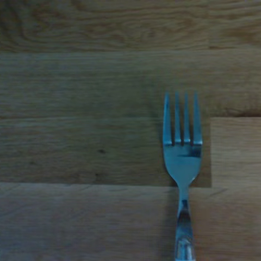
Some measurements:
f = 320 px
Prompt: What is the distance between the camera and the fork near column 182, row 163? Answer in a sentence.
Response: The fork near column 182, row 163 appears at a camera distance of 23.3 centimeters.

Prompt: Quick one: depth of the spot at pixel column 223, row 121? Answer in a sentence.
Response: The spot at pixel column 223, row 121 sits 23.9 centimeters from the camera.

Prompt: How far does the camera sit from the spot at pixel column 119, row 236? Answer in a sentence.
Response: The spot at pixel column 119, row 236 lies at roughly 24.1 centimeters from the camera.

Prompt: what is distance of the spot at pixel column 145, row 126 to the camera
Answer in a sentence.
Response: The photo places the spot at pixel column 145, row 126 at a depth of 24.8 centimeters.

